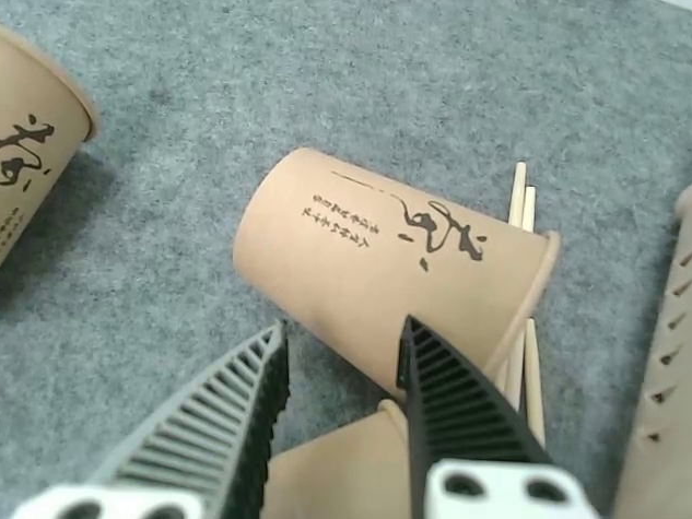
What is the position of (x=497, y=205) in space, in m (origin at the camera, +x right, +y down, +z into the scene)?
(0.070, -0.025, 0.230)

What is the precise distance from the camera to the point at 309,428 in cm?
18.2

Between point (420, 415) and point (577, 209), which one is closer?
point (420, 415)

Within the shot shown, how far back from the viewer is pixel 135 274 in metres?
0.20

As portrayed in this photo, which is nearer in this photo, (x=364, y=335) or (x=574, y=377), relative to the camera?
(x=364, y=335)

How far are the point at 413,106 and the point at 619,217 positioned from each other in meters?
0.11

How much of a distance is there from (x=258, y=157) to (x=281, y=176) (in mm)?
74

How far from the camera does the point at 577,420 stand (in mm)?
195

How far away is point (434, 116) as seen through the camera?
246mm

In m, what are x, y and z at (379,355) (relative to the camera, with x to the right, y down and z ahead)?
(0.010, 0.028, 0.142)

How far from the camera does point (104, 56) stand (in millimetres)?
238

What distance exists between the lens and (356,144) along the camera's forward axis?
0.772 ft

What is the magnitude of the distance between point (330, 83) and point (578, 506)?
0.22 metres

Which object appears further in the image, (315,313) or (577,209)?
(577,209)

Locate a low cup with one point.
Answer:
[336,473]

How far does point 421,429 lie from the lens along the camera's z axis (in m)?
0.09

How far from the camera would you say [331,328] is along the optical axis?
151 millimetres

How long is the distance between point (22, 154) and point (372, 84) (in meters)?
0.16
